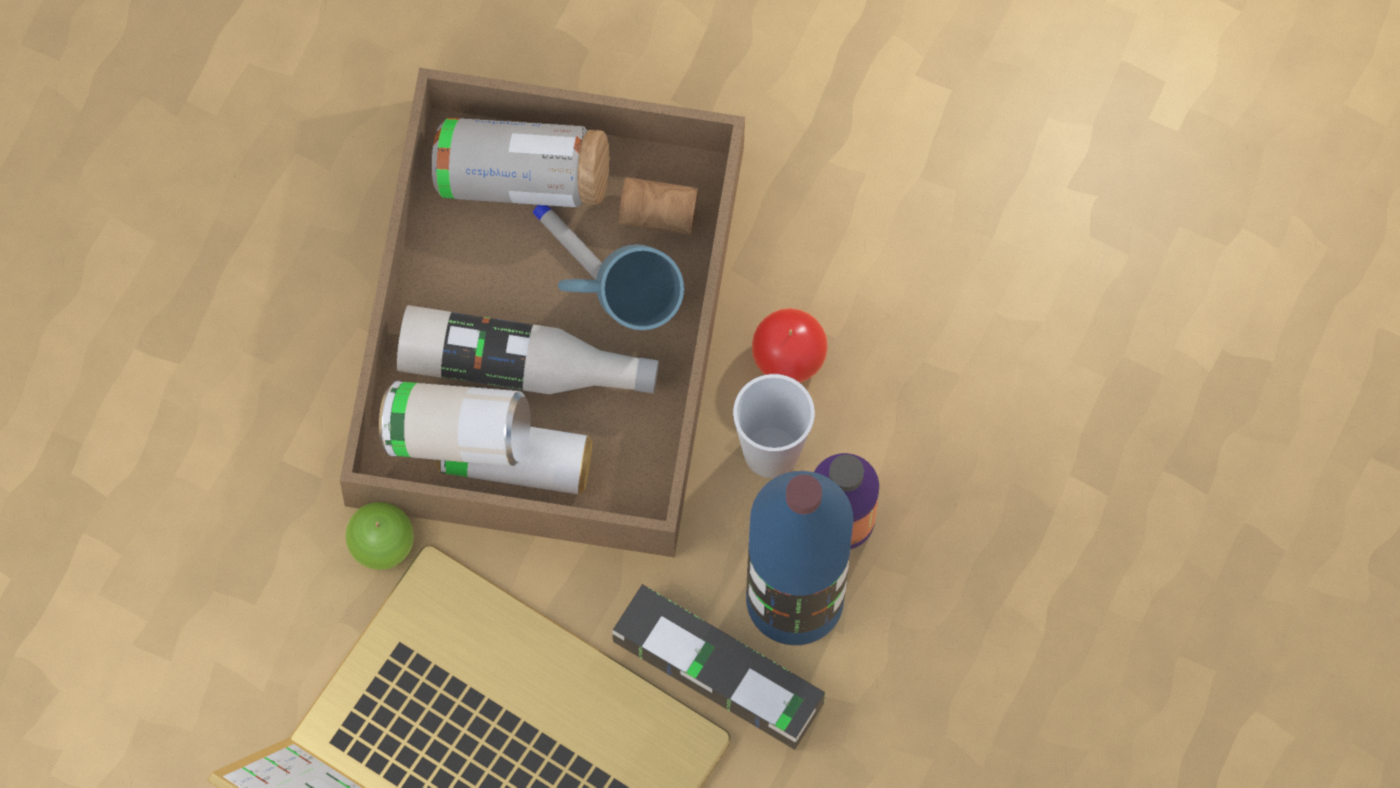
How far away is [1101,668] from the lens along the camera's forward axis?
14.925 ft

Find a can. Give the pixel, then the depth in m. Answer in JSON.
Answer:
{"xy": [454, 423], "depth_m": 4.488}

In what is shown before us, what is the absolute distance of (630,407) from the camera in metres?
4.622

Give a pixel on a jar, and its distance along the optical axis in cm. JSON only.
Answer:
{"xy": [520, 162], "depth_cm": 461.0}

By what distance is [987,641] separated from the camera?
4556 millimetres

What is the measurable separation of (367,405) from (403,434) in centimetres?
8.0

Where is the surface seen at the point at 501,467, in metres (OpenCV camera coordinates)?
(-0.177, 0.065, 4.556)

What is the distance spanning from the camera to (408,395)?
450.7 centimetres

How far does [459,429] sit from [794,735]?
0.398 metres

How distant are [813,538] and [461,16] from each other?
718 millimetres

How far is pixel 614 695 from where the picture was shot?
4.526m

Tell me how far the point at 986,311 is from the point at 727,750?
47.6cm

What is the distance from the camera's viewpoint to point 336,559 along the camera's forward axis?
4577mm

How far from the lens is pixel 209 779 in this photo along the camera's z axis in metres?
4.318

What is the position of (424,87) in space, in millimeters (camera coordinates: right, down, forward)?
(-250, -278, 4645)

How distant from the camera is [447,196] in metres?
4.650
